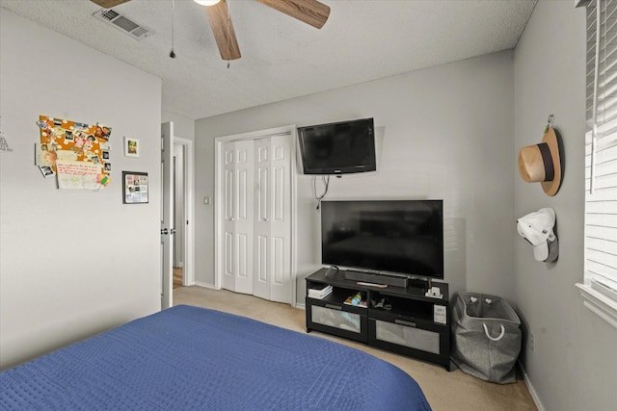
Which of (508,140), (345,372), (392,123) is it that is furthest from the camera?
(392,123)

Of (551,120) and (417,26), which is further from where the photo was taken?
(417,26)

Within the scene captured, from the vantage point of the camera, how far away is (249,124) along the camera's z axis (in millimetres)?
3682

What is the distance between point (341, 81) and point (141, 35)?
70.9 inches

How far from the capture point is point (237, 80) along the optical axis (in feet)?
9.33

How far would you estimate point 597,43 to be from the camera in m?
1.03

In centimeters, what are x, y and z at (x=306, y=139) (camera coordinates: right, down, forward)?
(-3, -74, 303)

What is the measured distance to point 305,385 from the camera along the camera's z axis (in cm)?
106

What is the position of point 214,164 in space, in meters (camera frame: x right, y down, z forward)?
(-1.38, -0.61, 4.00)

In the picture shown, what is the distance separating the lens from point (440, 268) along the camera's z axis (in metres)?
2.33

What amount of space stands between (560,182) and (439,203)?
0.95 m

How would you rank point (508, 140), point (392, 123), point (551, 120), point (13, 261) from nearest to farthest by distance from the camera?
point (551, 120), point (13, 261), point (508, 140), point (392, 123)

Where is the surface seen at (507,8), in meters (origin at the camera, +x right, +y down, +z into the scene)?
(1.31, -1.30, 1.80)

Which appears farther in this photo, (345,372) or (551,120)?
(551,120)

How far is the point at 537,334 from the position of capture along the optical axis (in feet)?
5.74

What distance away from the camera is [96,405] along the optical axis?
3.17ft

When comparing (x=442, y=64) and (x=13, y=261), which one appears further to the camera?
(x=442, y=64)

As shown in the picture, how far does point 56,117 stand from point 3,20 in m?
0.62

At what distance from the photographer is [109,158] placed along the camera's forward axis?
7.72 feet

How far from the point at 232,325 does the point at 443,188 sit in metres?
2.13

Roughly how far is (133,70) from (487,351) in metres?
3.77

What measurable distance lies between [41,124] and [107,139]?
43 cm

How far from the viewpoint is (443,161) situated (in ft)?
8.32
